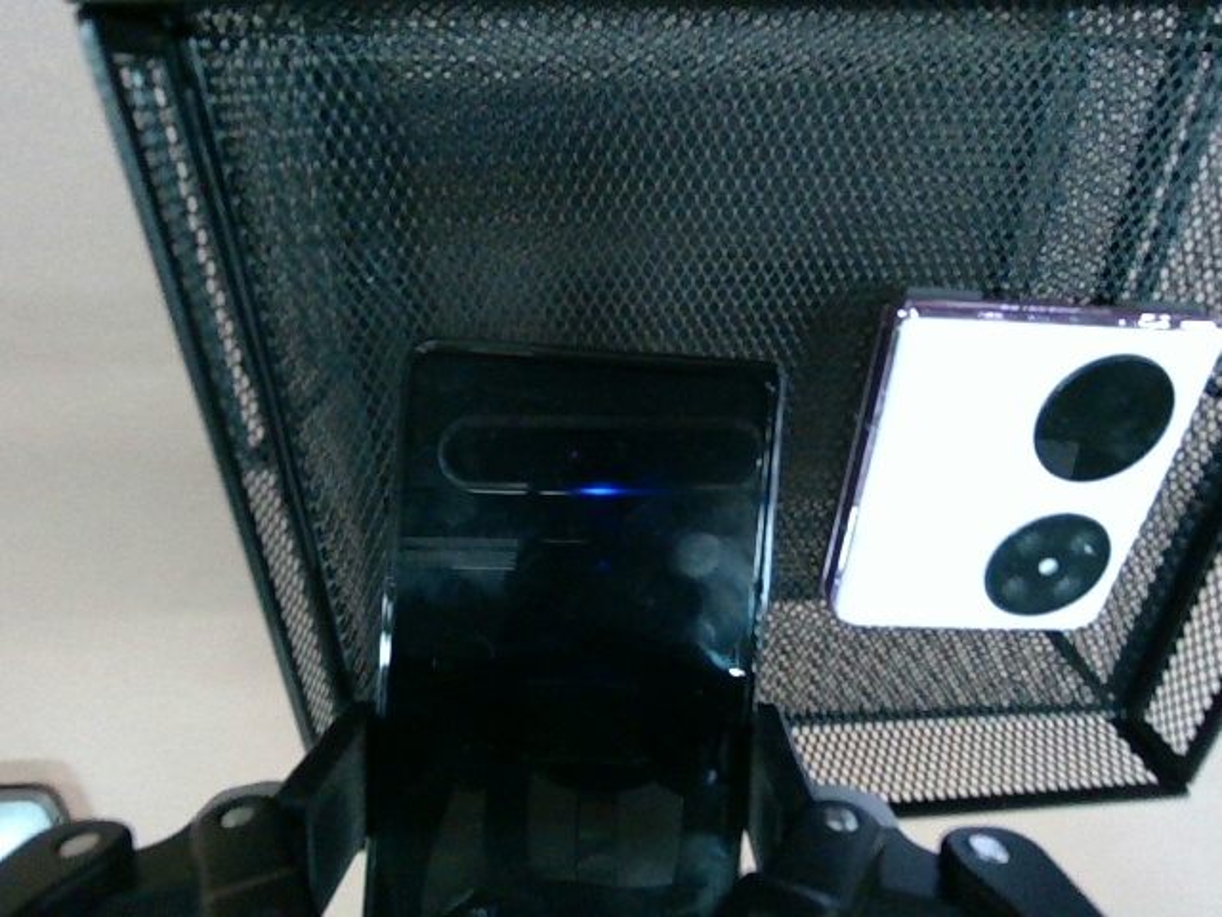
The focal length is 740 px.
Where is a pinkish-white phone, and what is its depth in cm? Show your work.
Location: (1024, 478)
Edges: (851, 458), (1165, 477)
Size in the image = sqrt((1165 - 851)^2 + (477 - 458)^2) = 315 px
Real size: about 7.5 cm
Depth = focal length * real size / size in the image = 740 * 7.5 / 315 = 17.6 cm
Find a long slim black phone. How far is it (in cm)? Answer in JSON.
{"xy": [573, 631], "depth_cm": 14.4}
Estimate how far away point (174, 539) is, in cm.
32.8
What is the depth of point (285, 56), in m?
0.14
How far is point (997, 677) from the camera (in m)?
0.25
